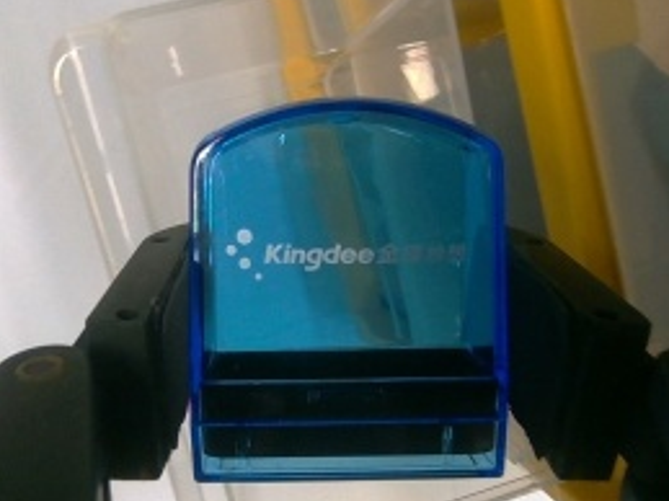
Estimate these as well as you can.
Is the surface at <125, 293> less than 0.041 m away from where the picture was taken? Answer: no
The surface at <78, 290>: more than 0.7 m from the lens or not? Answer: no
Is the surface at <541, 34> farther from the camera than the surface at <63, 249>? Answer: no
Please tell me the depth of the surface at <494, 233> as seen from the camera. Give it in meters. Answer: 0.089
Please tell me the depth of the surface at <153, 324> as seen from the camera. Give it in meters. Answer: 0.072
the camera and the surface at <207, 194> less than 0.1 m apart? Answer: yes
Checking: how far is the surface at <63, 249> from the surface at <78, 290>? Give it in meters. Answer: 0.023
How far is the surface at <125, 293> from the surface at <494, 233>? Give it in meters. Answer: 0.056
